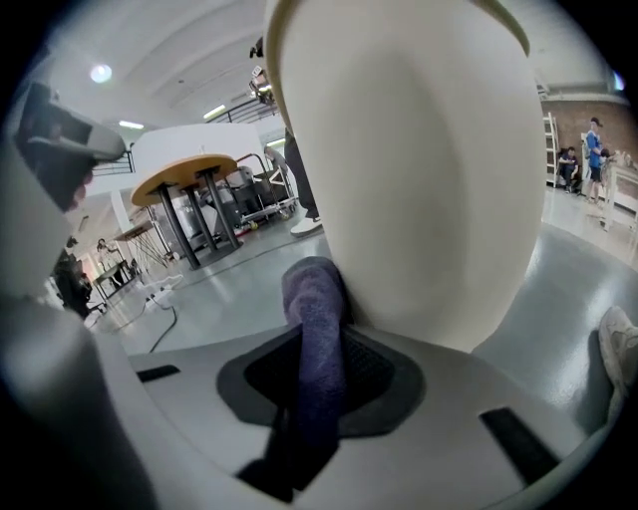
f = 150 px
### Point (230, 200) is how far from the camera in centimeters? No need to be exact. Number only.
169

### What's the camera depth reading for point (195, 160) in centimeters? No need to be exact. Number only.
74

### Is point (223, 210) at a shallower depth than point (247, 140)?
yes

